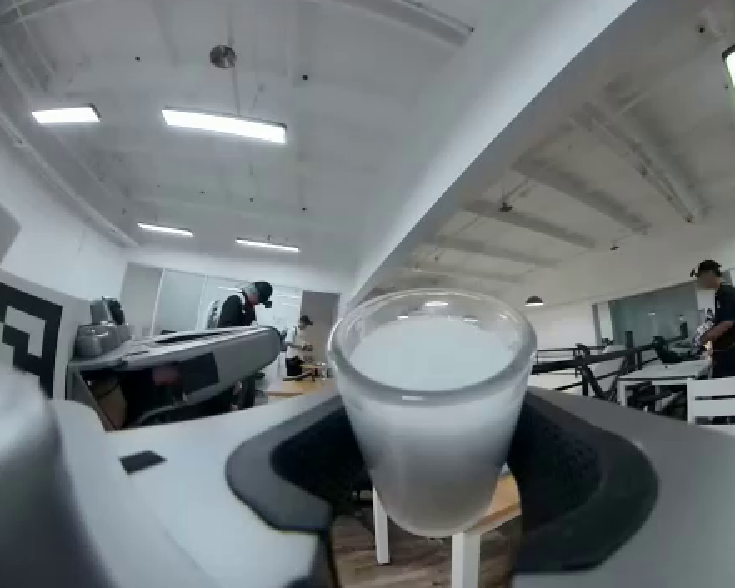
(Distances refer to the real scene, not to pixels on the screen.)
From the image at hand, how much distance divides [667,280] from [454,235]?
5.230m

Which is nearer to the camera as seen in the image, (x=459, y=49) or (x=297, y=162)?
(x=459, y=49)

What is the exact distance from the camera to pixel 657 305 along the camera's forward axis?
349.3 centimetres

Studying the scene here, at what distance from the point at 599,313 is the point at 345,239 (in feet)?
23.688

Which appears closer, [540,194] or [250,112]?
[250,112]

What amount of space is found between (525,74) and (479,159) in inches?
20.20

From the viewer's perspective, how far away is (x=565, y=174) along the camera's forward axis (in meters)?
2.828

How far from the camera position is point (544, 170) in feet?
9.467

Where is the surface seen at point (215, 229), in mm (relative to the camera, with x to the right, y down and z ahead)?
(-3843, -1514, 6035)

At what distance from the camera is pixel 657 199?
2.529m

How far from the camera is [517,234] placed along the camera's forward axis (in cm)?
505.2

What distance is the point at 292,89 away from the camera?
95.91 inches

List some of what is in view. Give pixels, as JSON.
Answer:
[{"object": "cup", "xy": [430, 417]}]

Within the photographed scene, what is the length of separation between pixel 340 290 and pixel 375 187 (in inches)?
122.09

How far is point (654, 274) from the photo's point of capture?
3386 millimetres

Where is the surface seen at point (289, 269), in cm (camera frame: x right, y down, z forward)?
(-195.6, -59.6, 636.8)

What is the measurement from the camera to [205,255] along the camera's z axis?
5929 mm

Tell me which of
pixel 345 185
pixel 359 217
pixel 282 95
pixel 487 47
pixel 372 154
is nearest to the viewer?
pixel 487 47
